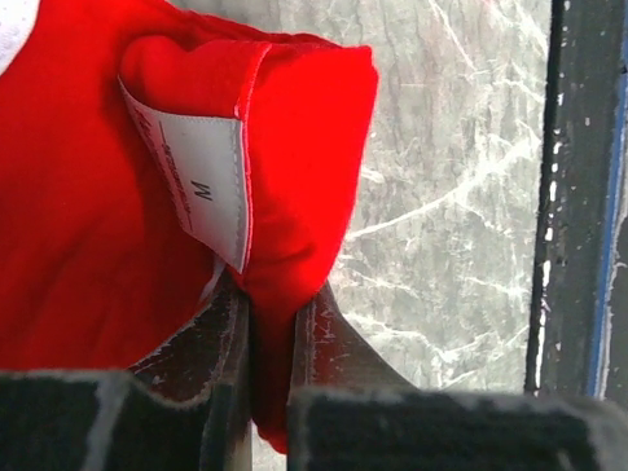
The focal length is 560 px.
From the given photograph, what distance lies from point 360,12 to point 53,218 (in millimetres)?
112

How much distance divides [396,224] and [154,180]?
10.3cm

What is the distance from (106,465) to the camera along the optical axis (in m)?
0.032

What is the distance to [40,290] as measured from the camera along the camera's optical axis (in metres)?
0.111

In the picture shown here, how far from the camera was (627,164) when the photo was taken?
30.2 cm

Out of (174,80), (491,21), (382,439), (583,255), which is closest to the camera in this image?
(382,439)

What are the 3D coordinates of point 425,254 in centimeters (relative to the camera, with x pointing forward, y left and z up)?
(21.5, -4.2, -0.7)

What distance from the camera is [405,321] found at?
21.6 centimetres

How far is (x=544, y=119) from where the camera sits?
0.829 ft

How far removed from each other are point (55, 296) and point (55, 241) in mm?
12

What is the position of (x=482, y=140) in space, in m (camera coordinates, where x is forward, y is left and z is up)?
(0.224, -0.068, 0.038)

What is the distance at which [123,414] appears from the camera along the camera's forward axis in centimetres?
3.4

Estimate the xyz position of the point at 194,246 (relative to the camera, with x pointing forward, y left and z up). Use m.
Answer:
(0.131, 0.028, -0.002)

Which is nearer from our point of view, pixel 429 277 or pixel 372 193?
pixel 372 193

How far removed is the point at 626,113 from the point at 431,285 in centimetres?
16.0

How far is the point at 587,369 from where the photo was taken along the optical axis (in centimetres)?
32.3

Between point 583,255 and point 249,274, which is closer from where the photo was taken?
point 249,274

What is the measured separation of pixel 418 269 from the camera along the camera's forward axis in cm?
21.4

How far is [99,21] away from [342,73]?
4.9 centimetres

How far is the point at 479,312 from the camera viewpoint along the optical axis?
0.247 meters

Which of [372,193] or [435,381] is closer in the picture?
[372,193]

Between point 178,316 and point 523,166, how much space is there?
7.00 inches

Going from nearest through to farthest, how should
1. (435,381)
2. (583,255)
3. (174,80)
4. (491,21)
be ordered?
(174,80), (491,21), (435,381), (583,255)
